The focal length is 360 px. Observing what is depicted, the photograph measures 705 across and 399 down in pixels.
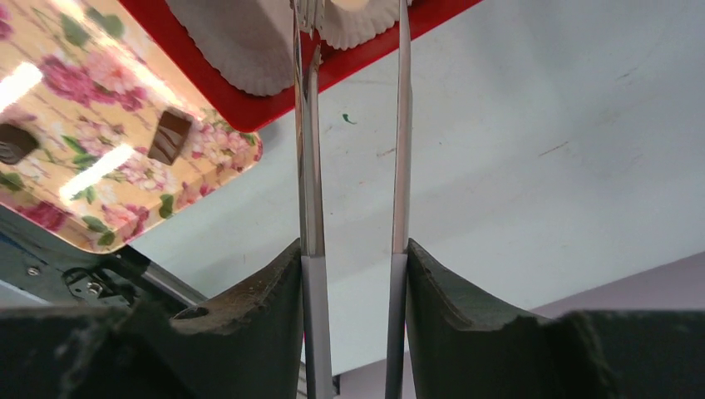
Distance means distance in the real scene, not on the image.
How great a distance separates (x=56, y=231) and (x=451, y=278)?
1.173ft

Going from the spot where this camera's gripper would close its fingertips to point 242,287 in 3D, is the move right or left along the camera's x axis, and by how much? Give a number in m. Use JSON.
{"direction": "left", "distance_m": 0.029}

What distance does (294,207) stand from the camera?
0.330 m

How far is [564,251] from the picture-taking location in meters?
0.397

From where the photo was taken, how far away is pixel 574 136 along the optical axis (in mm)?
301

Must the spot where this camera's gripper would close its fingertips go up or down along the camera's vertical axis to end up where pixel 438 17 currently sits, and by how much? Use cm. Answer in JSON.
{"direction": "up", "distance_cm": 11.2}

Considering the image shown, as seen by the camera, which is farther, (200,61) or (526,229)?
(526,229)

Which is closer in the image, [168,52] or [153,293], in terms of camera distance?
[168,52]

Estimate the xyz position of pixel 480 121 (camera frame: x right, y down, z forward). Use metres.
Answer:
(0.100, -0.063, 0.286)

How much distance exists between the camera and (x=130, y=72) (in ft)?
0.783

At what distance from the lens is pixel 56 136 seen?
0.264 m

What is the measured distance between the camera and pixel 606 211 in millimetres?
362

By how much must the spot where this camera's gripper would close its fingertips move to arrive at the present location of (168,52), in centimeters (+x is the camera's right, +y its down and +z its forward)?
(-9.2, -9.1, 2.7)

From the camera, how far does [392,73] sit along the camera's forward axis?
10.09 inches

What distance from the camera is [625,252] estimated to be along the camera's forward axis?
0.406 m

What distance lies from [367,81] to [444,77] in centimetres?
5.7

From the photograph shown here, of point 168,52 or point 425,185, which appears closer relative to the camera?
point 168,52

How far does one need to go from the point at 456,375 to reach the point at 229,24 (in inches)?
9.10

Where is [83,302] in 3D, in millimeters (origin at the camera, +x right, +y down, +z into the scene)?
(-298, 113, 388)

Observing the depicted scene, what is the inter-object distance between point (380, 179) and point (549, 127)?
146 millimetres

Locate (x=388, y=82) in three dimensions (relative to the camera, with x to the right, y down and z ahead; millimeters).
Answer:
(24, -85, 260)

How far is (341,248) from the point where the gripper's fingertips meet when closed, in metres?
0.223

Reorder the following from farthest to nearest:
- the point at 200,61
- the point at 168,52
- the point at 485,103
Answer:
the point at 485,103, the point at 200,61, the point at 168,52

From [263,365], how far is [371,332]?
1.408 ft

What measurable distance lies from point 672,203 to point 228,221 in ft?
1.453

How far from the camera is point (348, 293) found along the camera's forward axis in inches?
16.60

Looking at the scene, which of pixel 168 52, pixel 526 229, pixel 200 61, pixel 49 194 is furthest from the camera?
pixel 526 229
